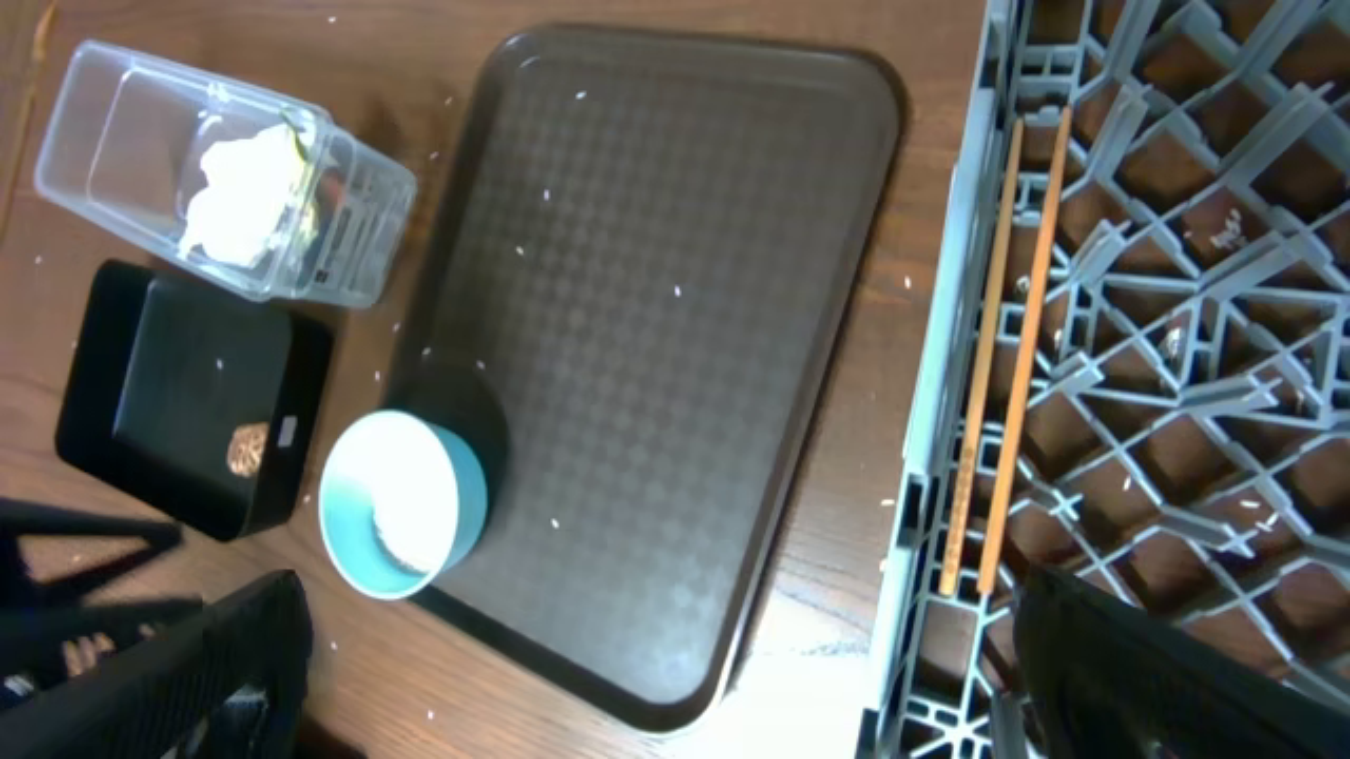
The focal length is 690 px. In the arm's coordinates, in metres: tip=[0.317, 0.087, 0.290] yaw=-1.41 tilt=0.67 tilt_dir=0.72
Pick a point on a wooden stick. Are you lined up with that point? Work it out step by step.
Wooden stick: pixel (1066, 117)
Where the gripper would land, going straight down: (887, 508)
Error right in the picture ≈ 0.093 m
Error up in the picture ≈ 0.192 m
Picture right, in the arm's axes = (cos(yaw), sin(yaw)) = (cos(-1.41), sin(-1.41)) = (0.160, -0.987)
Picture up, in the arm's axes = (-sin(yaw), cos(yaw)) = (0.987, 0.160)
Move = error right × picture right + error up × picture up = 0.093 × (0.160, -0.987) + 0.192 × (0.987, 0.160) = (0.204, -0.061) m
Goal = tip + move = (0.317, 0.087) + (0.204, -0.061) = (0.521, 0.026) m
Length of the move = √(0.204² + (-0.061)²) = 0.213 m
Lined up (within 0.02 m)? 0.213 ≥ 0.02, so no
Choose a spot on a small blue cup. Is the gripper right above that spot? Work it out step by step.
Small blue cup: pixel (395, 452)
Where the gripper would land, going straight down: (887, 508)
Error right in the picture ≈ -0.320 m
Error up in the picture ≈ 0.030 m
Picture right, in the arm's axes = (cos(yaw), sin(yaw)) = (cos(-1.41), sin(-1.41)) = (0.160, -0.987)
Picture up, in the arm's axes = (-sin(yaw), cos(yaw)) = (0.987, 0.160)
Move = error right × picture right + error up × picture up = -0.320 × (0.160, -0.987) + 0.030 × (0.987, 0.160) = (-0.022, 0.321) m
Goal = tip + move = (0.317, 0.087) + (-0.022, 0.321) = (0.295, 0.408) m
Length of the move = √((-0.022)² + 0.321²) = 0.322 m
Lined up (within 0.02 m)? 0.322 ≥ 0.02, so no
